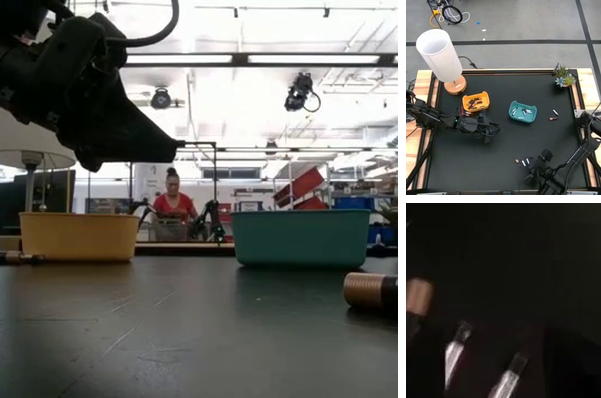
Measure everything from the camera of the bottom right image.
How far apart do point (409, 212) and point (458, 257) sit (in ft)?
0.128

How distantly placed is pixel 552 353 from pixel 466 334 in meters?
0.094

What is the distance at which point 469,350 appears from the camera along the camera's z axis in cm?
18.5

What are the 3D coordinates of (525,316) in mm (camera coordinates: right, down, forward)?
(10, 8, 195)

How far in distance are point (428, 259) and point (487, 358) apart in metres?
0.060

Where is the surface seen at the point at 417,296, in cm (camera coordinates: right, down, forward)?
(-4.1, -0.2, 18.1)

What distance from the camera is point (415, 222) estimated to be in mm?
207

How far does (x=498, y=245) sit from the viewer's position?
0.209 m

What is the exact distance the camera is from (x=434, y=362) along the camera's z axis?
0.081m

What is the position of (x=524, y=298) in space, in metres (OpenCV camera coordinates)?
(0.010, -0.001, 0.199)

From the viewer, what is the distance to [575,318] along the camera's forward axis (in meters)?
0.199

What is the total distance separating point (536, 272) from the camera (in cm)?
20.6

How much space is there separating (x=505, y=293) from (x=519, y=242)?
0.032m

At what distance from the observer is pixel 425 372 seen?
7.3 centimetres

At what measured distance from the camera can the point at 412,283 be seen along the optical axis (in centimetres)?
18.5

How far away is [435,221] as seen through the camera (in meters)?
0.209

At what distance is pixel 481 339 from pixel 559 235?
74 millimetres
